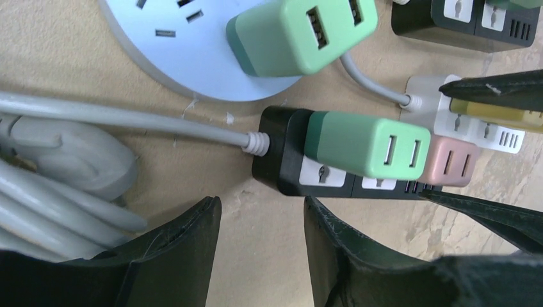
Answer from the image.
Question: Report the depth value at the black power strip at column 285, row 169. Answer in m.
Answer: about 0.146 m

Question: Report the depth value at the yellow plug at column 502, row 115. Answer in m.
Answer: about 0.188 m

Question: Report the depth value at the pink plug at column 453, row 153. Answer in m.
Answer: about 0.141 m

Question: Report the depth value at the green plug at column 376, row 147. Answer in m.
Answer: about 0.110 m

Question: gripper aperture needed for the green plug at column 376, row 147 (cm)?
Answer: about 2.4 cm

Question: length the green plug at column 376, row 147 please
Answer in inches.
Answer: about 2.2 in

